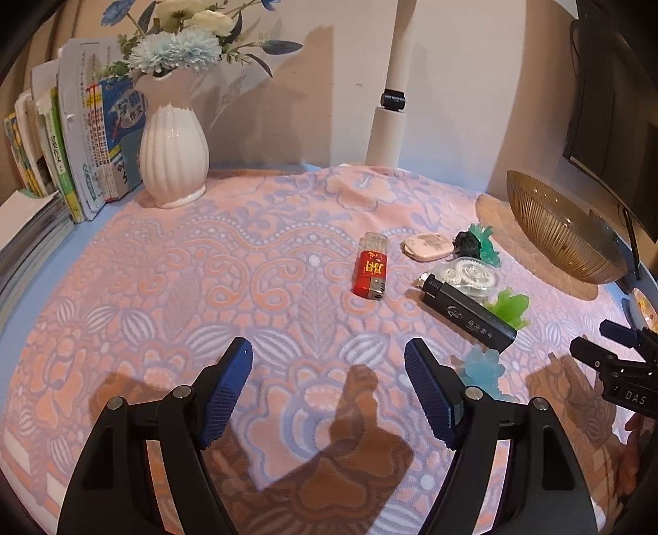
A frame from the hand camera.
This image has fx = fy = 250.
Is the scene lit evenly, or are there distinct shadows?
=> Distinct shadows
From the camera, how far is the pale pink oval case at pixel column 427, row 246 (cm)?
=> ~22.3 centimetres
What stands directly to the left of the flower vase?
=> A row of books
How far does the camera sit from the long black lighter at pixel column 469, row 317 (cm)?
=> ~15.4 centimetres
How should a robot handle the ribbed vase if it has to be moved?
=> Grip it gently around the body and keep it upright so it doesn't tip or break.
